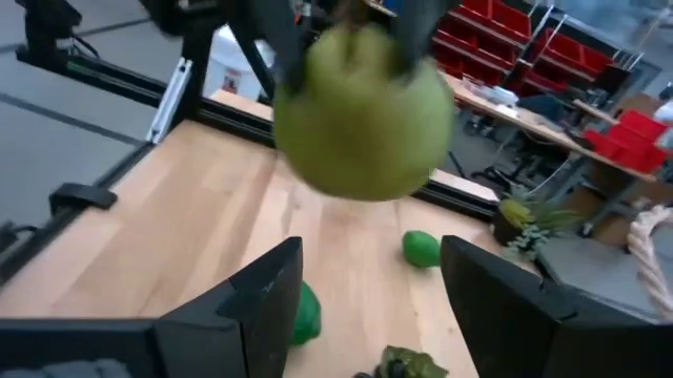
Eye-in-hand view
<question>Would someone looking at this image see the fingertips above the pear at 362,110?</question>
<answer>No.</answer>
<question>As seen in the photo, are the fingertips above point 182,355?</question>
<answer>Yes.</answer>
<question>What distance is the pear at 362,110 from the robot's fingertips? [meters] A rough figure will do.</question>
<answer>0.04m.</answer>
